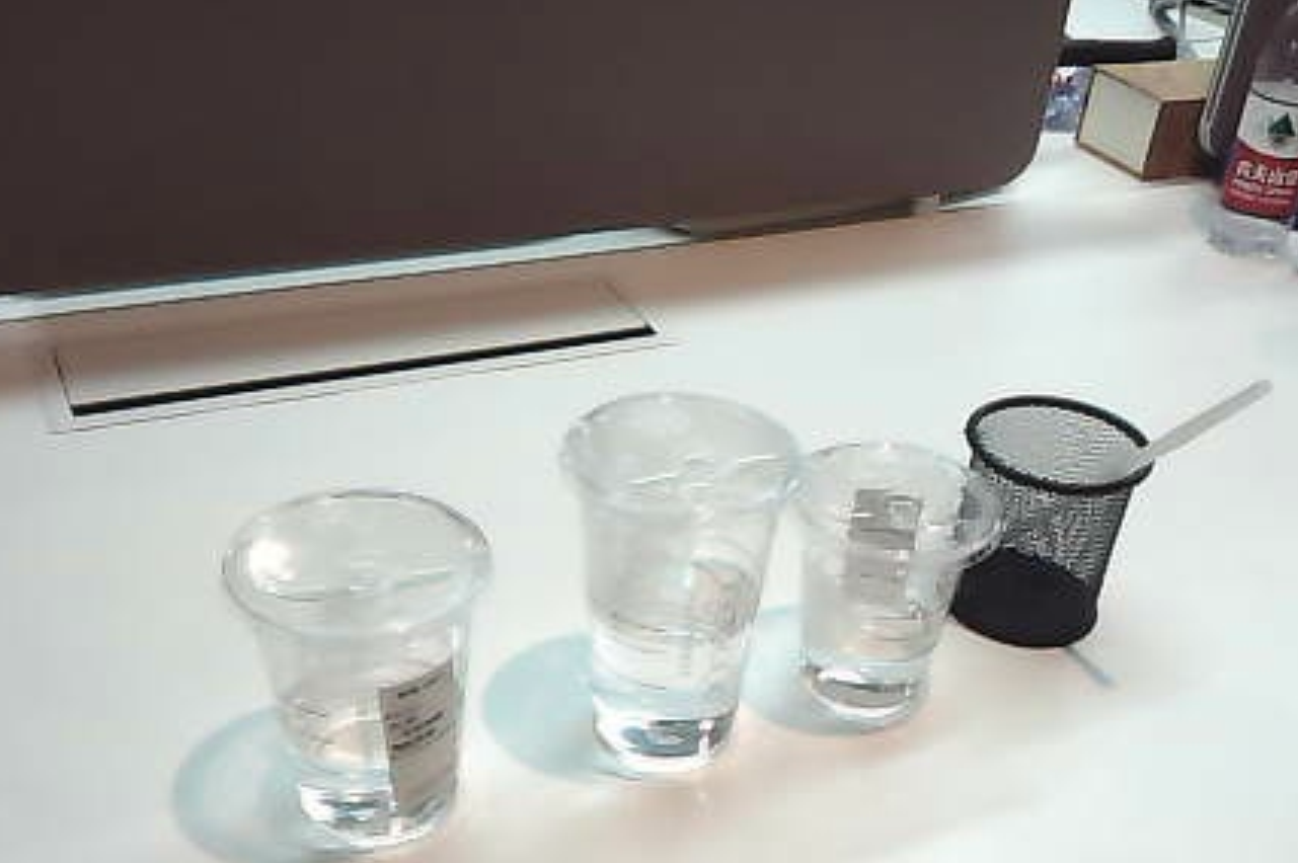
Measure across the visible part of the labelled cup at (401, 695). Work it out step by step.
True span ≈ 14.0 cm
Opposite edges: (332, 493), (443, 818)
Apparent span = √((443 − 332)² + (818 − 493)²) = 343 px
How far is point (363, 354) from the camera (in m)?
0.90
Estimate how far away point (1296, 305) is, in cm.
109.7
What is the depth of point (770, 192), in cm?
109.3
